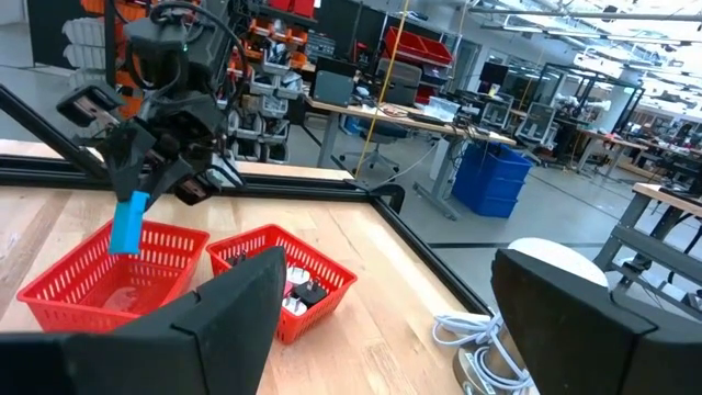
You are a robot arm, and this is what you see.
In this photo, the way the black plug-like block at <308, 291> must go, left or right, to reach the light blue block at <127, 221> is left.
In image terms, the vertical direction the light blue block at <127, 221> must move to reach the black plug-like block at <308, 291> is down.
